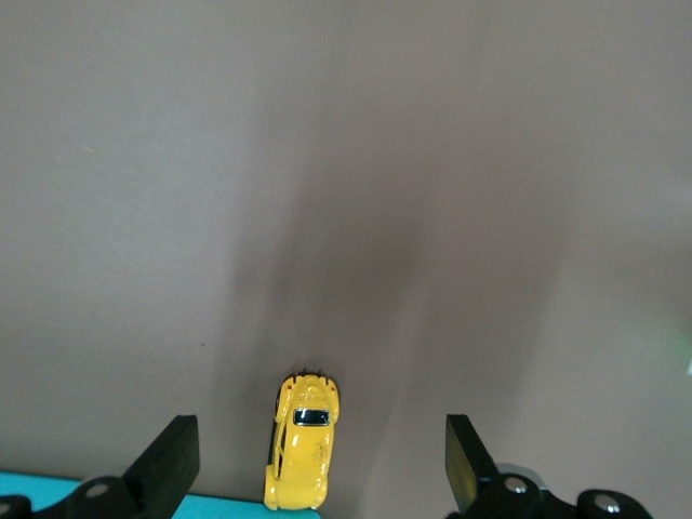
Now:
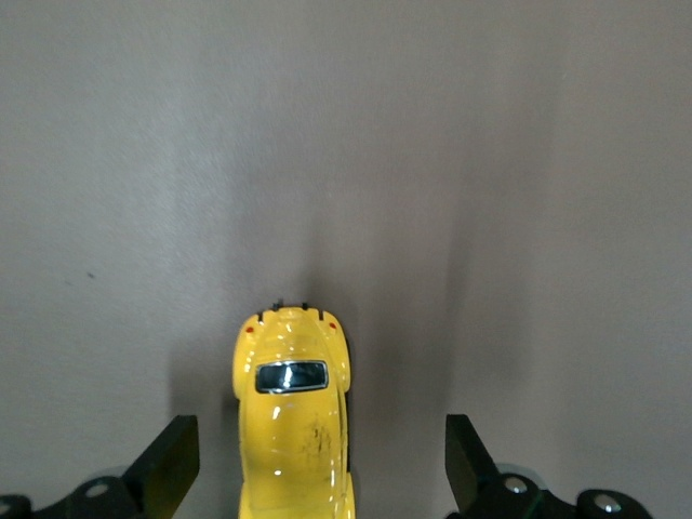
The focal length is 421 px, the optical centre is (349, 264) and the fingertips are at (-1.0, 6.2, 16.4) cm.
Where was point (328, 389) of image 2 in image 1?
[328, 426]
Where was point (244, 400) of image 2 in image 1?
[283, 426]
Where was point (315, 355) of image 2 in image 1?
[324, 407]
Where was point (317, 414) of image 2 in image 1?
[322, 438]
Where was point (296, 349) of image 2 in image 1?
[314, 403]
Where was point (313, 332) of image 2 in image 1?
[323, 393]
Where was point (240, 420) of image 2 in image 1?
[277, 434]
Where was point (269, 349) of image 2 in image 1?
[300, 401]
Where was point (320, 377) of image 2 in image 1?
[325, 420]
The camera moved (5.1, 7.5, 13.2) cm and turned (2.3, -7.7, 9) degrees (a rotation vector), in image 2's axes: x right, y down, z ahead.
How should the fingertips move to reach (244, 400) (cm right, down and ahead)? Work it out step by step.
In image 1: (283, 426)
Lens distortion: small
Without the rotation = (283, 426) rotated by (-2.3, 7.7, -9) degrees = (367, 448)
Disparity in x = 367 - 244 = 123 px
Pixels from centre = 367 - 349 = 18 px
Depth = (focal length · move right - pixels from centre · move ahead) / disparity = (421 · 5.1 - 18 · 13.2) / 123 = (2147.1 - 237.6) / 123 = 1909.5 / 123 = 15.5 cm
Right of the camera = (x - centre x) · depth / focal length = (244 - 349) · 15.5 / 421 = -3.9 cm
Down from the camera = (y - centre y) · depth / focal length = (400 - 264) · 15.5 / 421 = 5.0 cm
From the fingertips = (right, down, depth) - fingertips = (-3.9, 5.0, 15.5) - (-1.0, 6.2, 16.4) = (-2.9, -1.2, -0.9) cm
Would closing now pinch that exact spot? maybe
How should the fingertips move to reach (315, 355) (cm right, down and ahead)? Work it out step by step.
In image 1: (324, 407)
Lens distortion: small
Without the rotation = (324, 407) rotated by (-2.3, 7.7, -9) degrees = (405, 425)
Disparity in x = 405 - 315 = 90 px
Pixels from centre = 405 - 349 = 56 px
Depth = (focal length · move right - pixels from centre · move ahead) / disparity = (421 · 5.1 - 56 · 13.2) / 90 = (2147.1 - 739.2) / 90 = 1407.9 / 90 = 15.6 cm
Right of the camera = (x - centre x) · depth / focal length = (315 - 349) · 15.6 / 421 = -1.3 cm
Down from the camera = (y - centre y) · depth / focal length = (355 - 264) · 15.6 / 421 = 3.4 cm
From the fingertips = (right, down, depth) - fingertips = (-1.3, 3.4, 15.6) - (-1.0, 6.2, 16.4) = (-0.3, -2.8, -0.8) cm
Would closing now pinch that exact spot? no
